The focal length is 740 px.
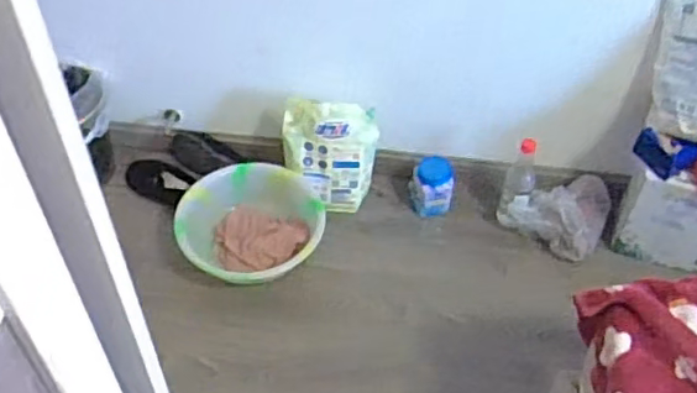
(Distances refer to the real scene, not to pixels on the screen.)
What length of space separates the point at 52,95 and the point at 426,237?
5.037 ft

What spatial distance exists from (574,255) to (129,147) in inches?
44.35

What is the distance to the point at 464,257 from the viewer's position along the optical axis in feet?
6.070

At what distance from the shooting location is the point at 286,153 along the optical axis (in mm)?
1778

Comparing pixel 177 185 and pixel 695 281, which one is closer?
pixel 695 281

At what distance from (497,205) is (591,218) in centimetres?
24.0

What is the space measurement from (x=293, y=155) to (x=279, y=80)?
22.9cm

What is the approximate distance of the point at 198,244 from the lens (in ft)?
5.531

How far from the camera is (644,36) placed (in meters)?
1.574

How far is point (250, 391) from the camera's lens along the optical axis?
1448 millimetres

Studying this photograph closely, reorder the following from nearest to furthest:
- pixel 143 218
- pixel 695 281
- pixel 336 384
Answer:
1. pixel 695 281
2. pixel 336 384
3. pixel 143 218

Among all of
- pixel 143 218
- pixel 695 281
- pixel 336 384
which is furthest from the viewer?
pixel 143 218

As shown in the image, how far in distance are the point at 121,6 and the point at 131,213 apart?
0.501 meters

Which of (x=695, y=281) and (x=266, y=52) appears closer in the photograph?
(x=695, y=281)

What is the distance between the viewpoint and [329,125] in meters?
1.716

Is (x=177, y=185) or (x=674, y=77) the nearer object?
(x=674, y=77)

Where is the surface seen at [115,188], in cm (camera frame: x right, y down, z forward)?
(-58.6, -2.0, 186.9)

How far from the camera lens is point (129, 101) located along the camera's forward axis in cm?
186.9

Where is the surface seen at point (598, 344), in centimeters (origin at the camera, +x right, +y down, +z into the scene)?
(38.1, 22.5, 113.1)

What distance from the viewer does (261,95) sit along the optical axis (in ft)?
6.176

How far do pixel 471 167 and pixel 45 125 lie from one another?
1504mm

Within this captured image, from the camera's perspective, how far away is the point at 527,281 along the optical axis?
1.784m

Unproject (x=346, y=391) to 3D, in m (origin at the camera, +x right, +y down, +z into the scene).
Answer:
(-0.004, 0.385, 1.471)
